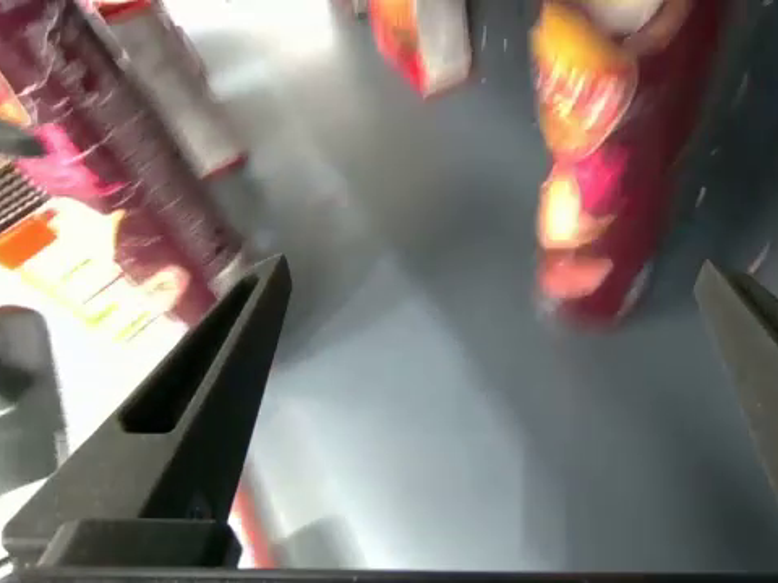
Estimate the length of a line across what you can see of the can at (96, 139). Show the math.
Real size ~ 5.6 cm
Opposite edges: (40, 187), (145, 98)
Size in pixels = sqrt((145 - 40)**2 + (187 - 98)**2) = 138 px
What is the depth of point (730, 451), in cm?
27.3
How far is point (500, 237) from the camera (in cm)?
36.3
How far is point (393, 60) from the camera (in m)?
0.483
